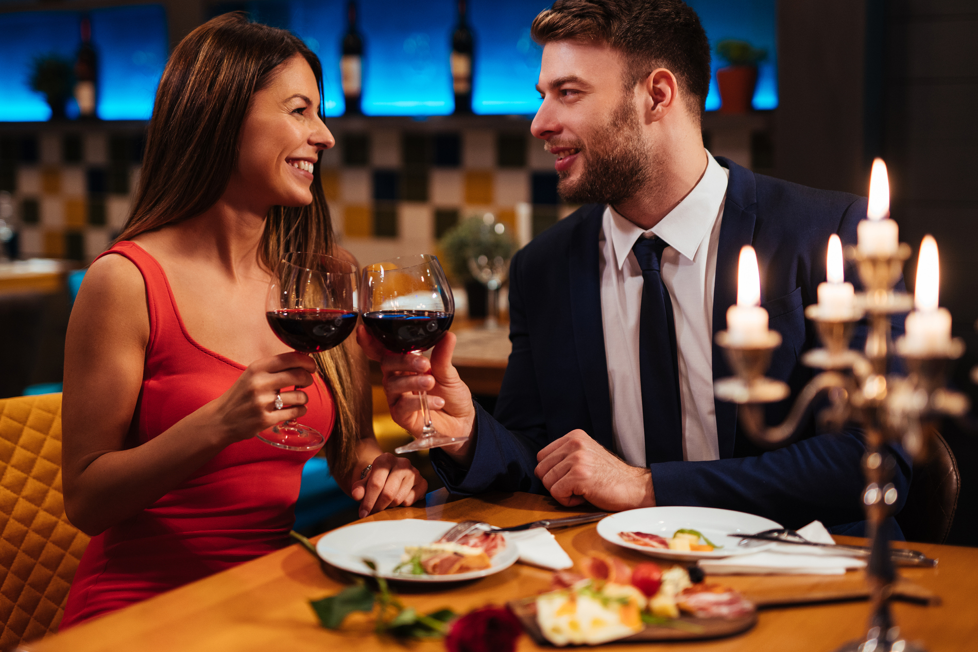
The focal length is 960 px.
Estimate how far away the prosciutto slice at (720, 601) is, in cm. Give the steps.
Opposite edges: (676, 602), (753, 605)
Physical size ≈ 7.3 cm
Size in pixels = √((753 − 676)² + (605 − 602)²) = 77 px
Distance from the camera = focal length × physical size ÷ size in pixels = 960 × 7.3 ÷ 77 = 91.0 cm
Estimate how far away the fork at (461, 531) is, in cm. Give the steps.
Opposite edges: (436, 542), (479, 521)
Physical size ≈ 5.6 cm
Size in pixels = √((479 − 436)² + (542 − 521)²) = 48 px
Distance from the camera = focal length × physical size ÷ size in pixels = 960 × 5.6 ÷ 48 = 112.0 cm
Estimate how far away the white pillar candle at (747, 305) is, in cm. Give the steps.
Opposite edges: (747, 245), (747, 345)
Physical size ≈ 7.4 cm
Size in pixels = 345 − 245 = 100 px
Distance from the camera = focal length × physical size ÷ size in pixels = 960 × 7.4 ÷ 100 = 71.0 cm
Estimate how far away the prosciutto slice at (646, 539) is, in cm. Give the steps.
Opposite edges: (618, 535), (667, 542)
Physical size ≈ 5.6 cm
Size in pixels = √((667 − 618)² + (542 − 535)²) = 49 px
Distance from the camera = focal length × physical size ÷ size in pixels = 960 × 5.6 ÷ 49 = 109.7 cm
